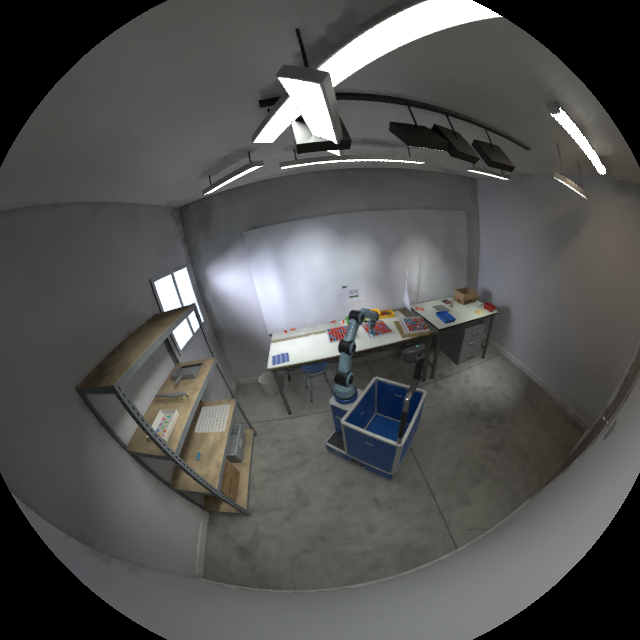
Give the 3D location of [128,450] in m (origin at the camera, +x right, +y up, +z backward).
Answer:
(-1.167, -0.795, -0.746)

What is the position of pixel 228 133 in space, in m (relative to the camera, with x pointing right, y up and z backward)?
(-0.497, 1.013, -0.770)

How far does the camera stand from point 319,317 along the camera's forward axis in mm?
2675

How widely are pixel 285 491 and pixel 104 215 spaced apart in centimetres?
265.0

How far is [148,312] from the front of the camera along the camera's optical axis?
135.9cm

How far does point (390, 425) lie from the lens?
5.812ft

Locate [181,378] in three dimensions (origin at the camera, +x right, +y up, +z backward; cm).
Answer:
(-108.7, -45.9, -139.1)

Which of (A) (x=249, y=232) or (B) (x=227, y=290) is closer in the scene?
(A) (x=249, y=232)

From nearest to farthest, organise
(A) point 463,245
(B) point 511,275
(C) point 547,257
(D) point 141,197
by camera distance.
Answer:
(D) point 141,197 < (C) point 547,257 < (B) point 511,275 < (A) point 463,245

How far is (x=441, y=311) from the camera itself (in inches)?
92.72

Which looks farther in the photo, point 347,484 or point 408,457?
point 408,457

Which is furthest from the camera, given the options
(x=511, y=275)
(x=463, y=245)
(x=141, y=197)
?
(x=463, y=245)

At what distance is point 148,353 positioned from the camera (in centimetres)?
83.7

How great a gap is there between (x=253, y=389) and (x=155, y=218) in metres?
2.496

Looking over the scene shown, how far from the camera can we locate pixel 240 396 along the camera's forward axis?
2.738 metres

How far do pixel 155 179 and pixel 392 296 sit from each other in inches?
110.58

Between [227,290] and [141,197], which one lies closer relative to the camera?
[141,197]

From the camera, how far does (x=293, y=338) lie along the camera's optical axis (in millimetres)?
2493

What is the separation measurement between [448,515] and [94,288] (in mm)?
2988

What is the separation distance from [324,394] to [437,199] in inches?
117.30

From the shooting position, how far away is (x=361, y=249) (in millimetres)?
2388

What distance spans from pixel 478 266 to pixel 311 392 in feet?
10.379

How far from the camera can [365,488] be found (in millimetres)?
1403
